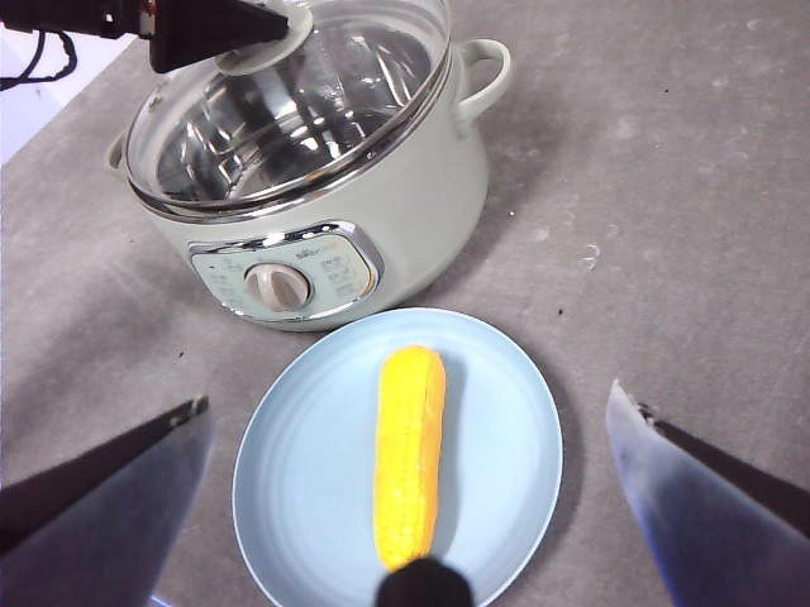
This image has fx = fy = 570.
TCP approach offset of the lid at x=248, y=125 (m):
0.390
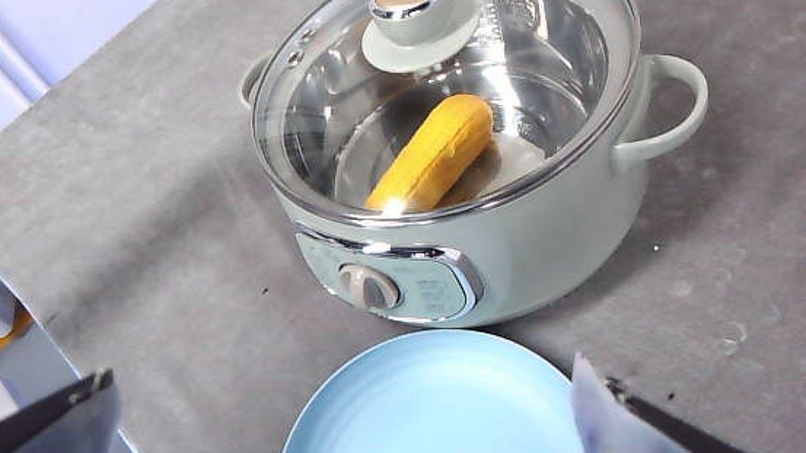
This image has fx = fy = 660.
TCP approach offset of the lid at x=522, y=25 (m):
0.368
